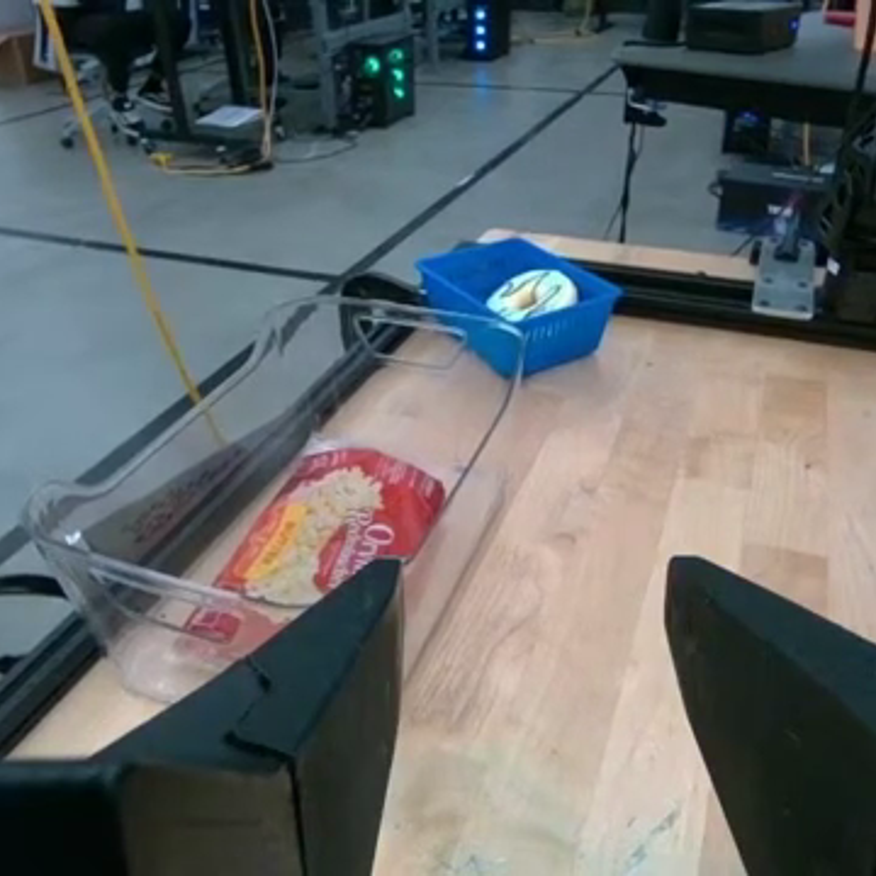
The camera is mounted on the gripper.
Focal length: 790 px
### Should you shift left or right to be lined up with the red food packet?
left

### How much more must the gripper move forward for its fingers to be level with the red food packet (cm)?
31.7

